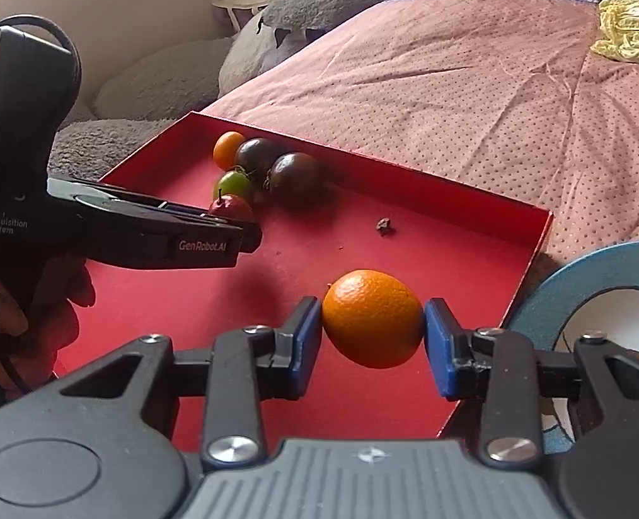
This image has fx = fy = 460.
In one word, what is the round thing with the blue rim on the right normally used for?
Serving
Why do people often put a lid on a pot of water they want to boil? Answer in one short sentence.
The lid traps heat so the water boils faster.
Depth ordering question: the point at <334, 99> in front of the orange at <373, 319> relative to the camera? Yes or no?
no
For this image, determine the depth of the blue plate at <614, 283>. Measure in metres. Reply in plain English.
Looks like 0.227m.
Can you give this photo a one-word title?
Grasping
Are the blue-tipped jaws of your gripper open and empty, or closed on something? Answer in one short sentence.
They are closed on an orange.
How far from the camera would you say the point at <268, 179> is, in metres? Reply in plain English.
It's about 0.337m away.
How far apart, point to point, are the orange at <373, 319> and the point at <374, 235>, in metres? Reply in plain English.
Around 0.182m, point to point.
